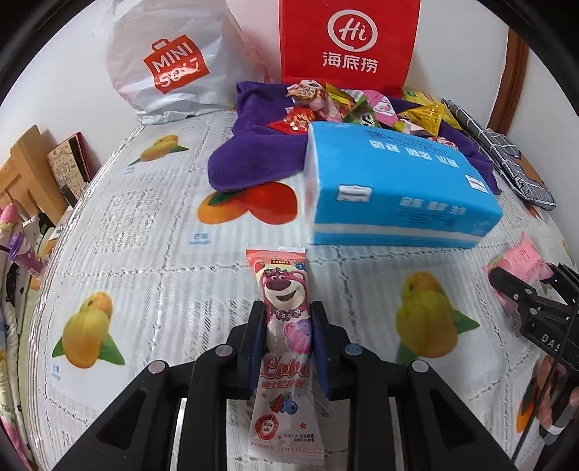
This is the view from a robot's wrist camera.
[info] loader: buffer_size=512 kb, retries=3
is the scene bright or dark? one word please bright
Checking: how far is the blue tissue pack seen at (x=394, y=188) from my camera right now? 0.110 metres
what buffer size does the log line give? the buffer size is 512 kb.
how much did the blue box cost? can't tell from a photo
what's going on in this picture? a black gripper is over a pink packet with a cartoon bear on it, on a table with a fruit-patterned cover, with a blue box and a pile of colourful wrapped packets further back.
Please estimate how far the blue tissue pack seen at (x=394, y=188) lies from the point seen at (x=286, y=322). 0.092 metres
